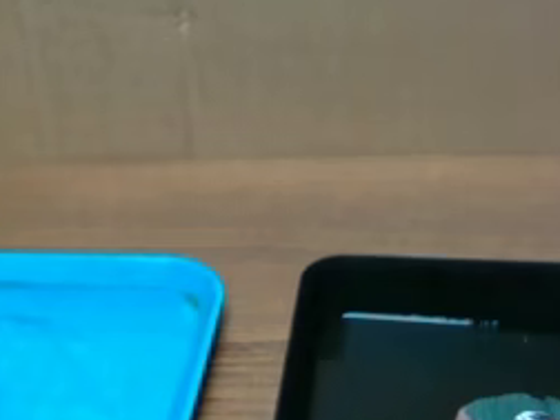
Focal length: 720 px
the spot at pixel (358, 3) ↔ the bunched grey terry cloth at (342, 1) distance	not in this picture
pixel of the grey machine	not in the image
camera-to-spot at pixel (234, 141) distance	64.5 cm
the table at (218, 210) observed depth	56.4 cm
